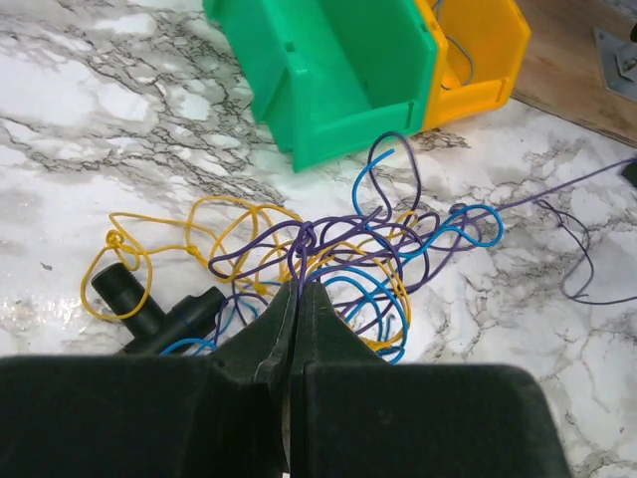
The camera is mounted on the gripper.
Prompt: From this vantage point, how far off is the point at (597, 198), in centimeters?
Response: Approx. 44.3 centimeters.

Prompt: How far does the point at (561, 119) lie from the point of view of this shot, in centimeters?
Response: Approx. 45.5 centimeters.

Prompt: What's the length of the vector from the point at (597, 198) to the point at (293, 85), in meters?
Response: Approx. 0.401 meters.

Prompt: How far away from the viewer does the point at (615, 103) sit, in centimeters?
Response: Approx. 49.0 centimeters.

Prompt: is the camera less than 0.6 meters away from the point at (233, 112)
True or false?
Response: True.

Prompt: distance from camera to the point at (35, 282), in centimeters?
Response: Approx. 21.1 centimeters.

